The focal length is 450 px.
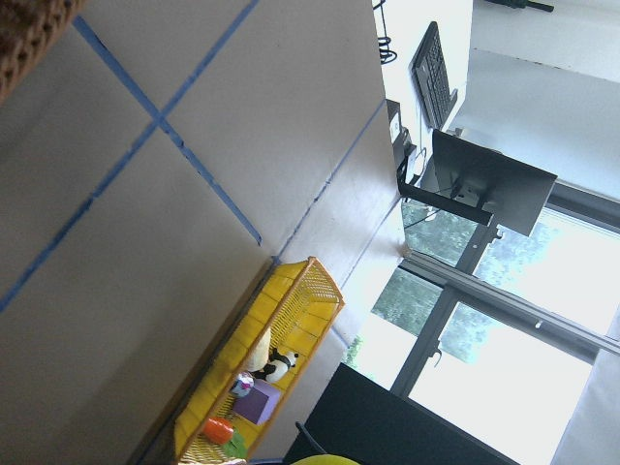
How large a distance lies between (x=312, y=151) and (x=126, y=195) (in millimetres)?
357

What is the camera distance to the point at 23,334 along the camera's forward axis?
0.429 meters

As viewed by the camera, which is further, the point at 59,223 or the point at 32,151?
the point at 59,223

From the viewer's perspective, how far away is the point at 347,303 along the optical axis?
127.8 cm

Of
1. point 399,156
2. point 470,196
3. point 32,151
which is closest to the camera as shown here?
point 32,151

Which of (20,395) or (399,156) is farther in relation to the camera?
(399,156)

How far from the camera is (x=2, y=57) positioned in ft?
0.873

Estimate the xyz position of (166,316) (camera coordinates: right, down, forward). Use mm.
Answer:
(-193, 109, 603)

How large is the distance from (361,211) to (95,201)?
2.333 feet

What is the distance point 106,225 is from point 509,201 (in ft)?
3.739

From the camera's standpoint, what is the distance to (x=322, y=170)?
0.809 meters

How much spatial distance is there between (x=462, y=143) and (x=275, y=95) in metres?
0.686

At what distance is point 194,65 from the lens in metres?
0.468

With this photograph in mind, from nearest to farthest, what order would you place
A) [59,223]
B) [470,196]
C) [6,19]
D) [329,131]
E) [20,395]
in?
1. [6,19]
2. [59,223]
3. [20,395]
4. [329,131]
5. [470,196]

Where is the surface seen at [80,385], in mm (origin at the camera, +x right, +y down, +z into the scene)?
(-266, 174, 522)

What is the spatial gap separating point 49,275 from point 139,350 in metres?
0.193

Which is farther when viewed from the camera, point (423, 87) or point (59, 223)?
point (423, 87)

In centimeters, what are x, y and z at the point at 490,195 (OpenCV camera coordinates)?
(52.5, -11.7, 131.3)

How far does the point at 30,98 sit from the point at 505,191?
116.3cm

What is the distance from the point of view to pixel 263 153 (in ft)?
2.091

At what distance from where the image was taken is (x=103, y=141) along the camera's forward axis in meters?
0.416

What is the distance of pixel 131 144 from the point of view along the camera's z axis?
1.452ft

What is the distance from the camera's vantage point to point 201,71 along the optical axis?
479 millimetres
